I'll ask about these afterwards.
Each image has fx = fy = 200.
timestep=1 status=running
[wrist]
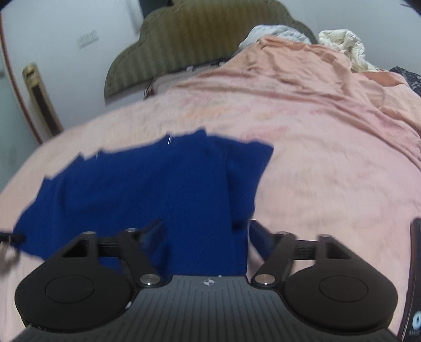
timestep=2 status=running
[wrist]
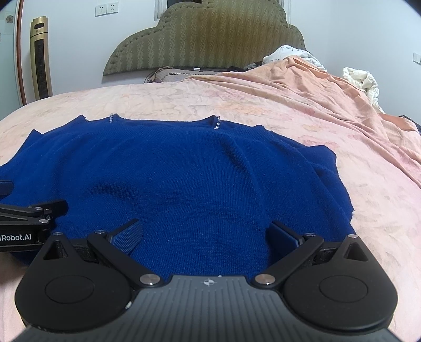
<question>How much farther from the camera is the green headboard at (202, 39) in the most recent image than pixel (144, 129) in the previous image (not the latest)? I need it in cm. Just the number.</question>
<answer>77.5</answer>
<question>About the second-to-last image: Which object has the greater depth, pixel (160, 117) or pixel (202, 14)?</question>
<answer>pixel (202, 14)</answer>
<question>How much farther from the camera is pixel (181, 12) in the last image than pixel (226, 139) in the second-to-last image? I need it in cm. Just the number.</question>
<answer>72.7</answer>
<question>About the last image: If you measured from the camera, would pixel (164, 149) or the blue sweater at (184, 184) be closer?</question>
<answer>blue sweater at (184, 184)</answer>
